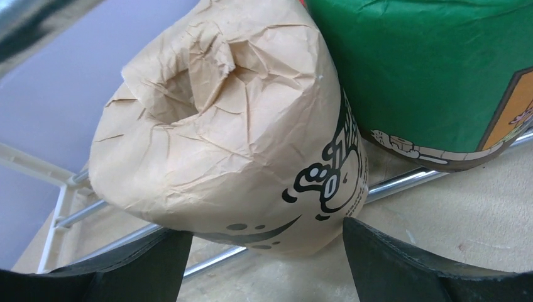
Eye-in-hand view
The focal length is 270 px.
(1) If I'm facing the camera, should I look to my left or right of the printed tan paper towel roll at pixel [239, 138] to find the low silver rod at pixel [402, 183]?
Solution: Left.
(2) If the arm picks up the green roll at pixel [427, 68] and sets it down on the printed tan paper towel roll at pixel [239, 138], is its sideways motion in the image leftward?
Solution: Yes.
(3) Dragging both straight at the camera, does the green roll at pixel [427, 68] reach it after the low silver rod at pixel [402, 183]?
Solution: No.
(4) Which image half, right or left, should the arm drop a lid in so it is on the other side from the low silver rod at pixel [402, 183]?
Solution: Left.
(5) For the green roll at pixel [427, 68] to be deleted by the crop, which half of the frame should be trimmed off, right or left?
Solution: Right.
